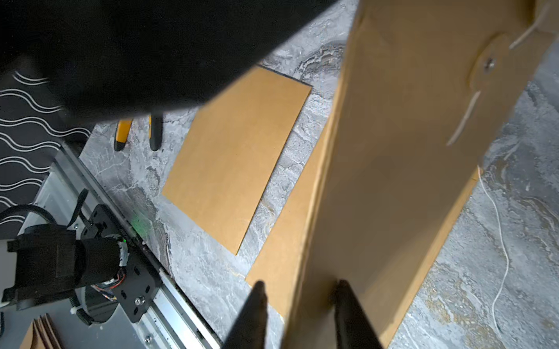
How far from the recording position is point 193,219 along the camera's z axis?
0.413m

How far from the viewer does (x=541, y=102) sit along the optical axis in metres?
0.230

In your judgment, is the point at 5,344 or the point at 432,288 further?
the point at 5,344

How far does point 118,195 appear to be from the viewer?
50.7 centimetres

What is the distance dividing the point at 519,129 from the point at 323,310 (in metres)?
0.276

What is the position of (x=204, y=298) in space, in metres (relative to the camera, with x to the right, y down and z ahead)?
(-0.101, 0.158, 0.392)

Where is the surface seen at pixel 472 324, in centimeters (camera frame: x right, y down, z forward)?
(18.1, 13.1, 24.3)

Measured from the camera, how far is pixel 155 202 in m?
0.459

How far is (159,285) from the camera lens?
428 millimetres

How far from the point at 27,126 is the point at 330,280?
69.3 cm

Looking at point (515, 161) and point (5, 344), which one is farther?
point (5, 344)

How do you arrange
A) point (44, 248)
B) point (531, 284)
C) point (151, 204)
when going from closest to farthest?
point (531, 284) → point (44, 248) → point (151, 204)

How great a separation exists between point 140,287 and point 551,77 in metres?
0.573

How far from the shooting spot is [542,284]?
0.724 feet

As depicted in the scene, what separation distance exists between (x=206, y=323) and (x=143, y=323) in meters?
0.111

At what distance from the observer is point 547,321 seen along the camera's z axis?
0.218 meters

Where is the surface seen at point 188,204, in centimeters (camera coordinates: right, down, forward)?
(-13.6, 4.0, 42.1)

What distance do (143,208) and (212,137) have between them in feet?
0.566

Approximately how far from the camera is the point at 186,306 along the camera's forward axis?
0.402 meters

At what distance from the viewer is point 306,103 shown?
350 millimetres

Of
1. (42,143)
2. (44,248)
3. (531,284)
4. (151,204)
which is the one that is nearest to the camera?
(531,284)

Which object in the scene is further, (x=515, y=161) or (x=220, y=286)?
(x=220, y=286)

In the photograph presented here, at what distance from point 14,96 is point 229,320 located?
54.0 centimetres
